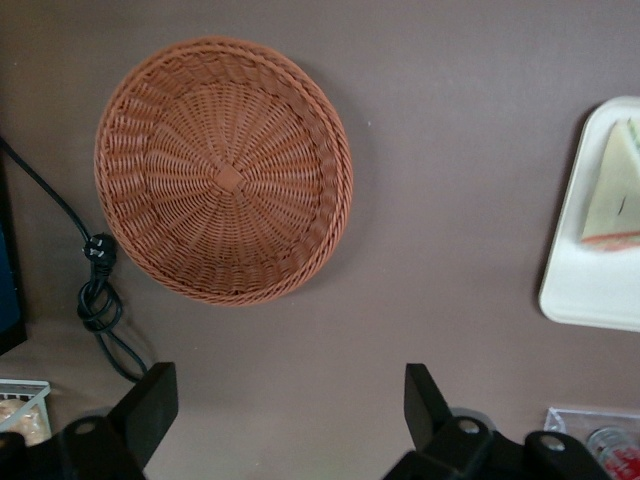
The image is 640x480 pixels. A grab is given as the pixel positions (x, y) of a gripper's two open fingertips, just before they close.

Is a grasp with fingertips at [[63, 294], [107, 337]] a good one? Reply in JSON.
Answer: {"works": false, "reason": "slips"}

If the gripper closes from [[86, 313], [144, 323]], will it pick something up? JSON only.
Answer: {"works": false, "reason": "finger_hits_object"}

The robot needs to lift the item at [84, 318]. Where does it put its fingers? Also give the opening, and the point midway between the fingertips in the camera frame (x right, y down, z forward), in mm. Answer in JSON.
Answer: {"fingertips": [[74, 277], [126, 284]], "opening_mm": 75, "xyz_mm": [-305, 49, 528]}

